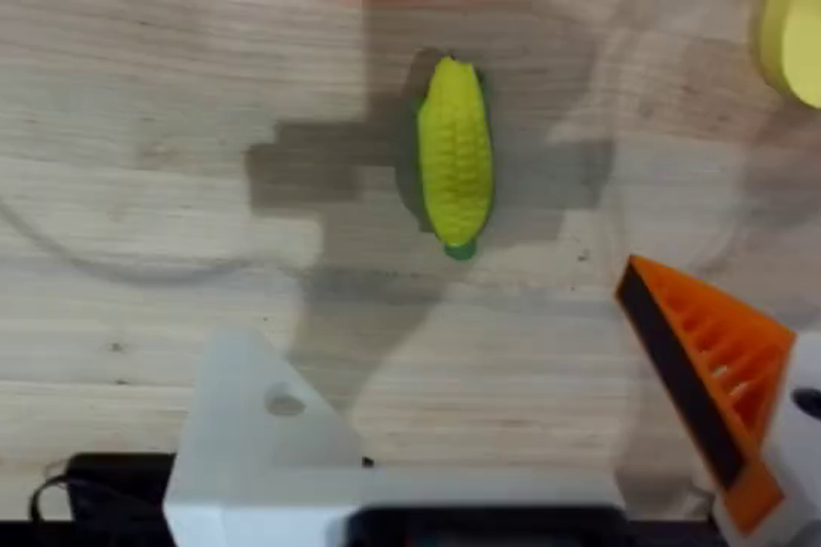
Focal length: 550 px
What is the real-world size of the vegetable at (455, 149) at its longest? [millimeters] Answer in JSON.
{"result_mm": 91}
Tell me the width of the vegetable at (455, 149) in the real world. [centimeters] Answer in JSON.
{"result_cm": 3.2}
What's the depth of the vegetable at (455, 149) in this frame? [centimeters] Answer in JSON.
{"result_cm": 23.8}
